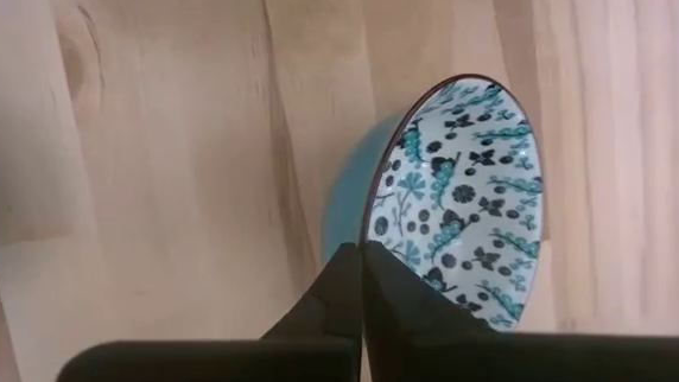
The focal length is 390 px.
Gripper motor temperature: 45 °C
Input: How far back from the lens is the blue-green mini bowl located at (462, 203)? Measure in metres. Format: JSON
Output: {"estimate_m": 0.182}
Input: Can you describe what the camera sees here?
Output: A bowl with a blue-green outside and a white inside decorated with teal and dark plant patterns is tipped over on a light wooden surface. The dark fingers of a gripper reach in from the bottom of the view, close to the bowl.
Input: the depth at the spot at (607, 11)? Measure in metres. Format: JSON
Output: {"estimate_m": 0.217}
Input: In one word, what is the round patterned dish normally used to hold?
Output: Food
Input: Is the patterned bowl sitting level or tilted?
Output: Tilted on its side
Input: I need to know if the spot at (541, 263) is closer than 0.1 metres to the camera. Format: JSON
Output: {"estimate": false}
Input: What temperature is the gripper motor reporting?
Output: 45 °C
